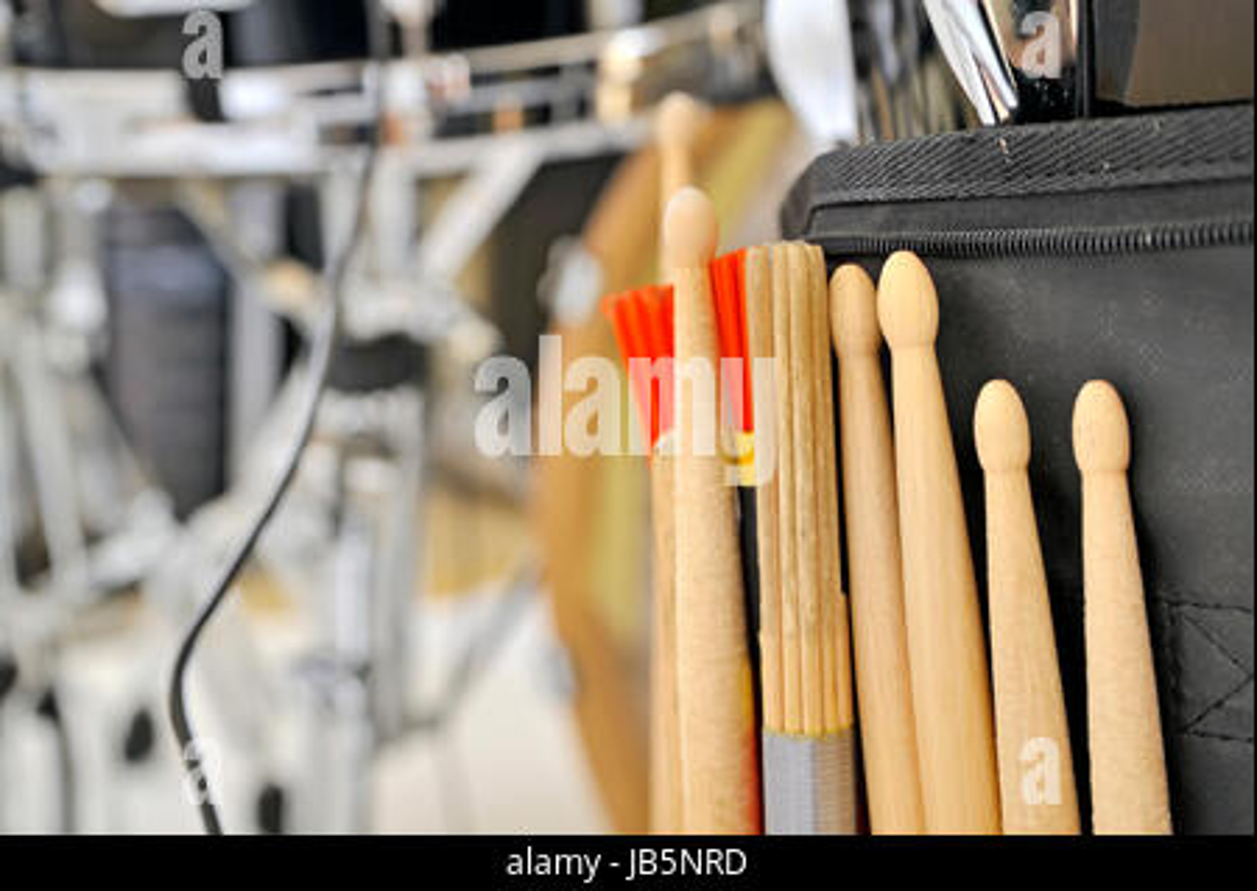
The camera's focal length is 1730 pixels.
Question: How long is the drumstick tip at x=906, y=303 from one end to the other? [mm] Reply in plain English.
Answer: The actual length of the drumstick tip at x=906, y=303 is close to 16 mm.

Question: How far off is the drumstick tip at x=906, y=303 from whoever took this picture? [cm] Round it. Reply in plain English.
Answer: The distance from the camera to the drumstick tip at x=906, y=303 is 31 cm.

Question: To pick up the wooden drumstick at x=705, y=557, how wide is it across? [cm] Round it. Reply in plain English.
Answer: The wooden drumstick at x=705, y=557 is roughly 1 cm across.

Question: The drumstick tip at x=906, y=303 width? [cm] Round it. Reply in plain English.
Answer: A grasp on the drumstick tip at x=906, y=303 requires a jaw opening of about 1 cm.

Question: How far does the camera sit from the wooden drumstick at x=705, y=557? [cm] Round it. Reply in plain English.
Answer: The wooden drumstick at x=705, y=557 is at a depth of 32 cm.

